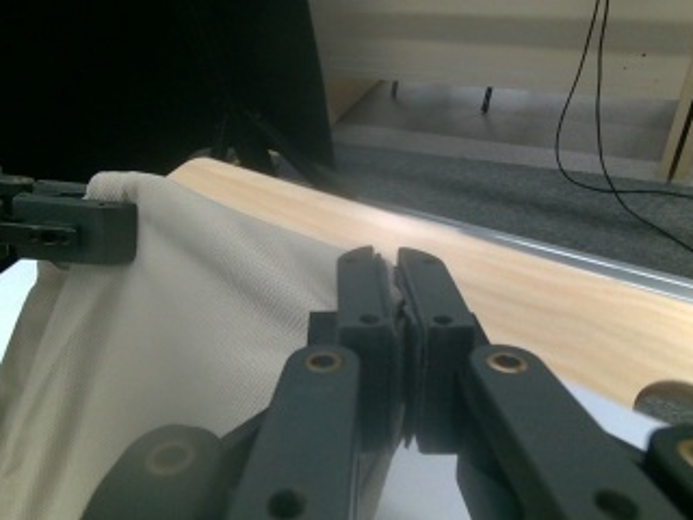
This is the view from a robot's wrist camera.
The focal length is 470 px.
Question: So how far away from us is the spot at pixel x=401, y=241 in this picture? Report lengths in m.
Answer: About 0.405 metres.

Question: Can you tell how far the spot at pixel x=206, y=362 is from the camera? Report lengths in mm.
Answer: The spot at pixel x=206, y=362 sits about 168 millimetres away.

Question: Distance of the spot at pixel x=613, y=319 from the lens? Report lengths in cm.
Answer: That's 31.0 centimetres.

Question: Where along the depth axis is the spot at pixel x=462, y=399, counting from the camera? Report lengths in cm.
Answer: 7.5 centimetres from the camera.

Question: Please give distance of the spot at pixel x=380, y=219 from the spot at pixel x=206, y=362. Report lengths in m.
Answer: That's roughly 0.284 metres.

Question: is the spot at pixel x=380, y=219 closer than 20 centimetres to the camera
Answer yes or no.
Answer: no

